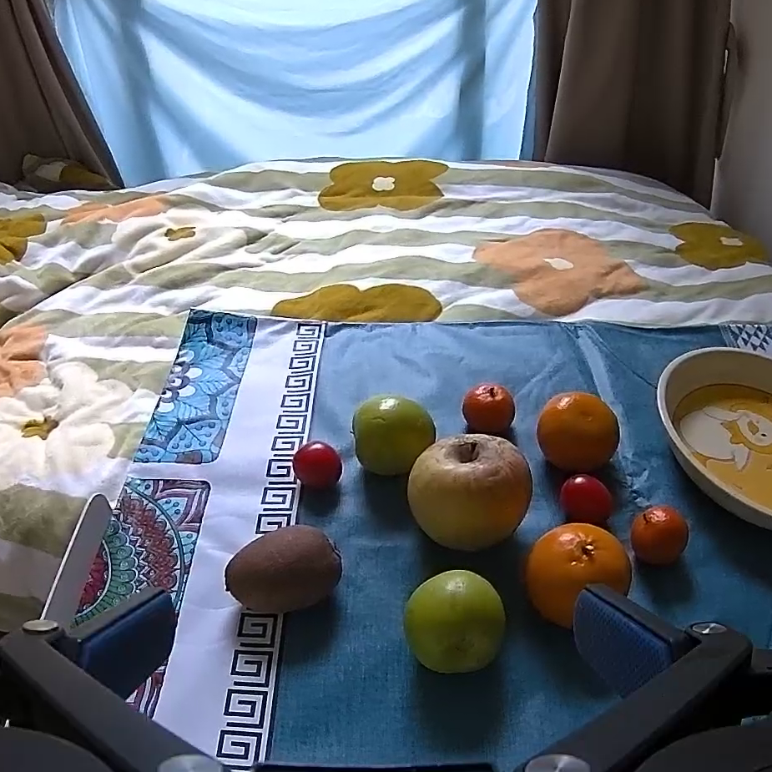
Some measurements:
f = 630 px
If this image were shown on a transparent display and viewed from its back, is the brown kiwi at x=290, y=567 to the left or right of the green fruit at x=451, y=612?
A: right
B: left
-> A: right
If a visual-servo error is the brown kiwi at x=290, y=567's pixel position minus the green fruit at x=451, y=612's, does the x part of that error point right or left?
A: left
B: right
-> A: left
